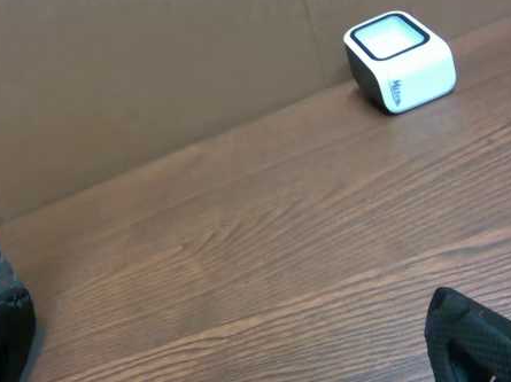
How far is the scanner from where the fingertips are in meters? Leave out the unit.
0.439

